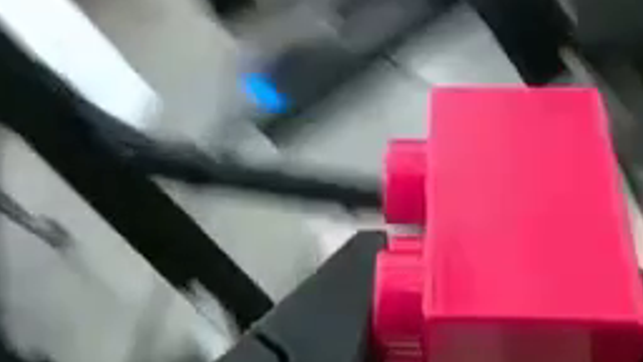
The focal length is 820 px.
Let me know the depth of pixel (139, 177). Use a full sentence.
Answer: The distance between the camera and pixel (139, 177) comes out to 0.57 metres.
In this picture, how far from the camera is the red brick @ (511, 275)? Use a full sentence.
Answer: The red brick @ (511, 275) lies at roughly 0.07 metres from the camera.
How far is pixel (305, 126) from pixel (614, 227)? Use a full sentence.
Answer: A straight line from pixel (305, 126) to pixel (614, 227) would be 0.88 metres long.
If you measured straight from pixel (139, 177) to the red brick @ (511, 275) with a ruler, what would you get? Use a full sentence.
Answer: Measured point to point, pixel (139, 177) and the red brick @ (511, 275) are 0.52 metres apart.
